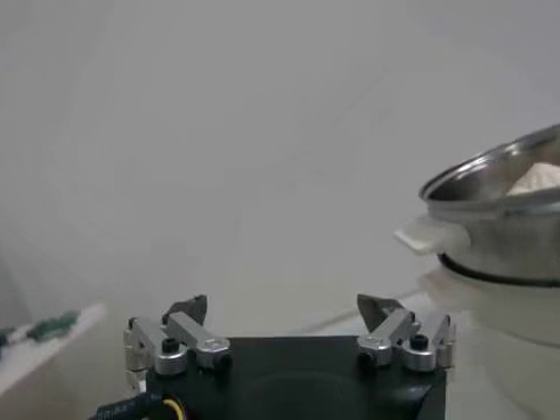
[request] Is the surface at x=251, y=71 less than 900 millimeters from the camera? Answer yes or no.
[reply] Yes
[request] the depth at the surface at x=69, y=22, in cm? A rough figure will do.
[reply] Close to 66 centimeters.
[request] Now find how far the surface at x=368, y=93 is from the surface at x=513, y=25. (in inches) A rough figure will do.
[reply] Roughly 10 inches in a straight line.
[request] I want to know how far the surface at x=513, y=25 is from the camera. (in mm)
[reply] The camera is 637 millimeters from the surface at x=513, y=25.
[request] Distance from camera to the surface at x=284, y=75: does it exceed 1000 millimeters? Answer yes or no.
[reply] No
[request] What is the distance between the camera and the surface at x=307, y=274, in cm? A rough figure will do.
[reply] It's about 70 centimeters away.
